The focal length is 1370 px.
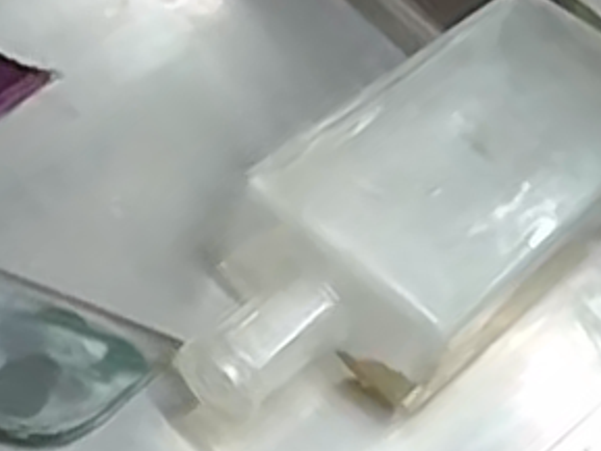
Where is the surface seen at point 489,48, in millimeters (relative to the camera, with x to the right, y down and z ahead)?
(72, -67, 529)

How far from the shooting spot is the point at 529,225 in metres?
0.477

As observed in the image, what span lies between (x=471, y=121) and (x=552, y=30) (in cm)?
7.8

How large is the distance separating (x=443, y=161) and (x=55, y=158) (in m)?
0.147

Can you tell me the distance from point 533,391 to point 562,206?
2.63 inches

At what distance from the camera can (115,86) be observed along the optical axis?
0.547 meters

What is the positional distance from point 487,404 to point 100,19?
0.225m

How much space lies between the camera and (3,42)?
0.535 meters

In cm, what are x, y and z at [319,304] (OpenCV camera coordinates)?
(0.6, 2.6, 44.8)

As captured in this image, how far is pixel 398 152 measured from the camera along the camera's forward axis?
0.471 metres

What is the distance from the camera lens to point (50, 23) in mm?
552

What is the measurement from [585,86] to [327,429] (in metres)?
0.168

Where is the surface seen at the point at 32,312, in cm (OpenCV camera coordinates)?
(-9.0, 2.9, 45.3)

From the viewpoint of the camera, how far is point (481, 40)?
53.3 cm

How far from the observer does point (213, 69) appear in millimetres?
567

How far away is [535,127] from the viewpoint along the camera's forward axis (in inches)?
19.91

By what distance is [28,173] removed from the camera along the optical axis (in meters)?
0.508
